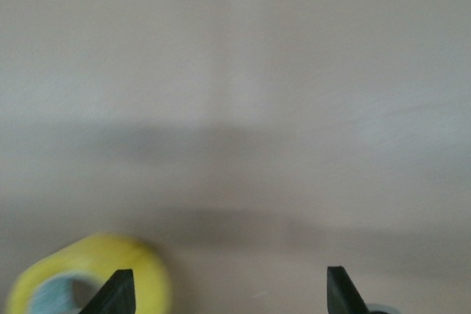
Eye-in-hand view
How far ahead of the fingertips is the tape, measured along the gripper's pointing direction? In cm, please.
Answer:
7.5
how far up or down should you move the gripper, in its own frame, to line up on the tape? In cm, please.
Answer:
down: 5.6
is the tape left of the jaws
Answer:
Yep.
